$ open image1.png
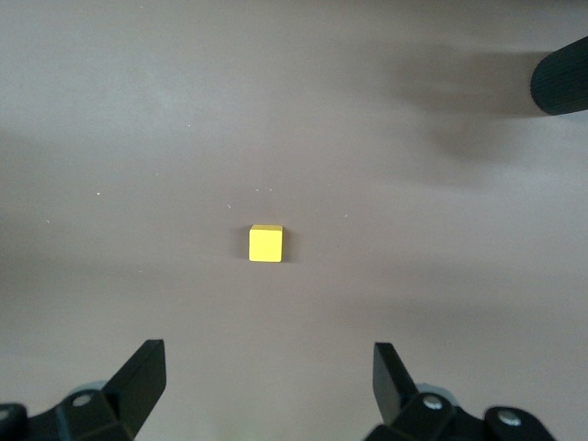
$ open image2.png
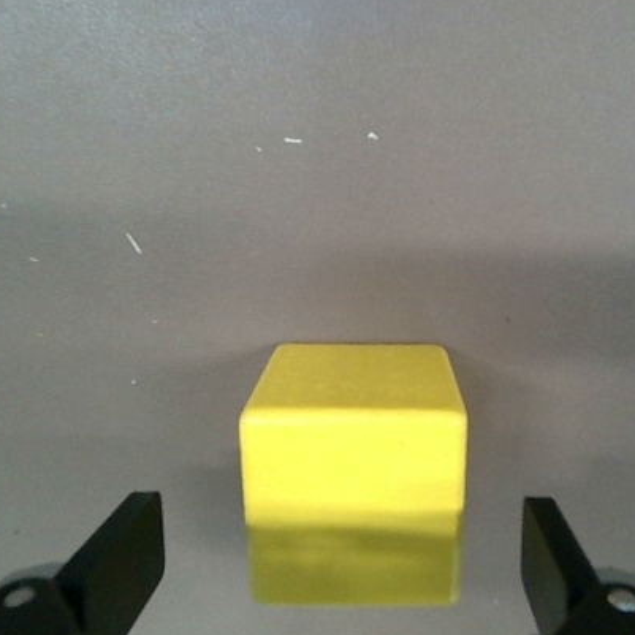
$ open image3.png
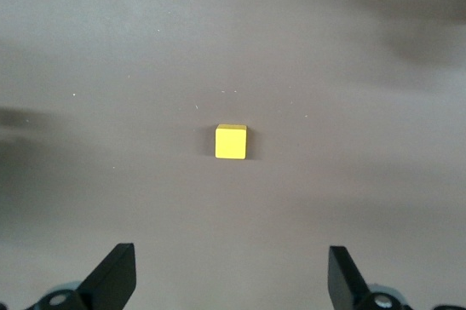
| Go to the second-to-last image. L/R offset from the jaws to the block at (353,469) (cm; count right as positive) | 0.3 |
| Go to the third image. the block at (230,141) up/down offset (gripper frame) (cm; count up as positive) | 0.3 |
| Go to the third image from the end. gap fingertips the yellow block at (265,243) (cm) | 38.5 |
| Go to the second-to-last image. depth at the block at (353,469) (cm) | 13.3 |
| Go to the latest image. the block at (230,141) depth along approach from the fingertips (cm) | 38.1 |
